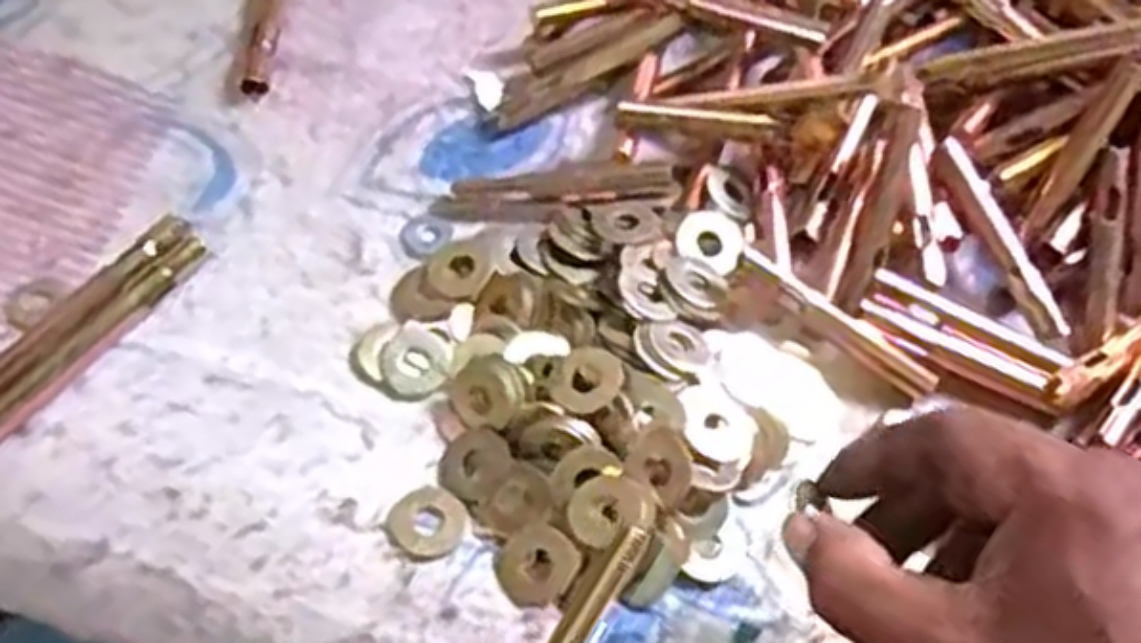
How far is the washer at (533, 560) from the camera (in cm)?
39.1
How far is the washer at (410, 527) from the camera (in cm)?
40.1
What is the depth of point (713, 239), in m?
0.45
